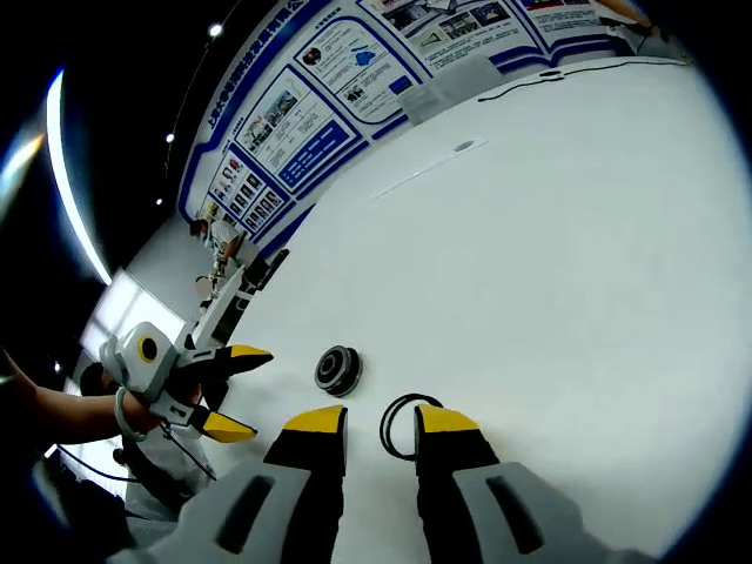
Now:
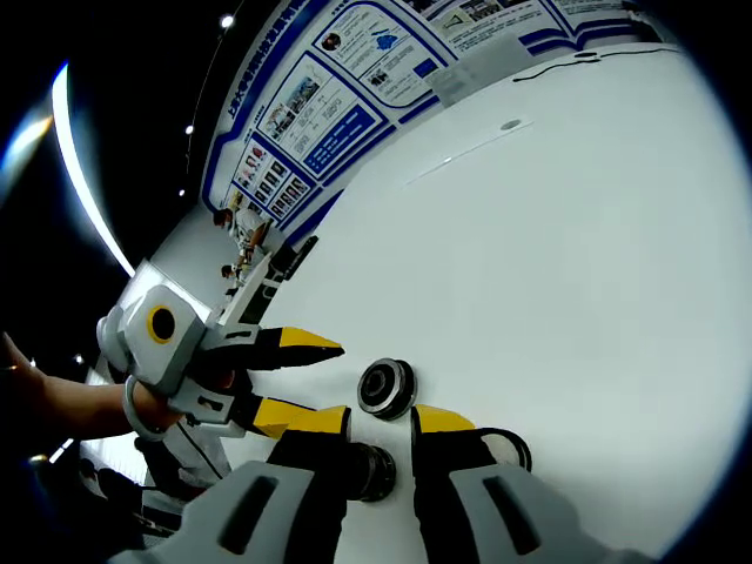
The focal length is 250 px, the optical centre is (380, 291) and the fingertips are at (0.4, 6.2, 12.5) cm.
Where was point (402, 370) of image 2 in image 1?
[349, 355]
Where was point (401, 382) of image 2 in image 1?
[347, 363]
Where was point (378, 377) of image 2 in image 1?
[331, 360]
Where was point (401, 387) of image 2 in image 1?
[347, 367]
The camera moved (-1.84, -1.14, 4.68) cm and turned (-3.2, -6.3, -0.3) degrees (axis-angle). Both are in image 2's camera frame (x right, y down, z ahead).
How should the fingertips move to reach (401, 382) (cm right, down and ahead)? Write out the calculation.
In image 1: (347, 363)
Lens distortion: small
Corrected for the turn = (347, 363) rotated by (3.2, 6.3, 0.3) degrees = (375, 347)
Disparity in y = 347 - 382 = -35 px
Pixels from centre = 347 - 291 = 56 px
Depth = (focal length × move down - pixels from centre × move ahead) / disparity = (250 × (-1.14) - 56 × 4.68) / (-35) = (-285 - 262.08) / (-35) = -547.08 / (-35) = 15.6 cm
Right of the camera ≈ 1.3 cm
Down from the camera ≈ 6.0 cm
From the fingertips = (right, down, depth) - fingertips = (1.3, 6.0, 15.6) - (0.4, 6.2, 12.5) = (0.9, -0.2, 3.1) cm
Would closing now pinch that exact spot? no
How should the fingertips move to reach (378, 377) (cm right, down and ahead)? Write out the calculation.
In image 1: (331, 360)
Lens distortion: small
Corrected for the turn = (331, 360) rotated by (3.2, 6.3, 0.3) degrees = (359, 344)
Disparity in y = 344 - 377 = -33 px
Pixels from centre = 344 - 291 = 53 px
Depth = (focal length × move down - pixels from centre × move ahead) / disparity = (250 × (-1.14) - 53 × 4.68) / (-33) = (-285 - 248.04) / (-33) = -533.04 / (-33) = 16.2 cm
Right of the camera ≈ -0.1 cm
Down from the camera ≈ 5.9 cm
From the fingertips = (right, down, depth) - fingertips = (-0.1, 5.9, 16.2) - (0.4, 6.2, 12.5) = (-0.5, -0.3, 3.7) cm
Would closing now pinch that exact spot? no
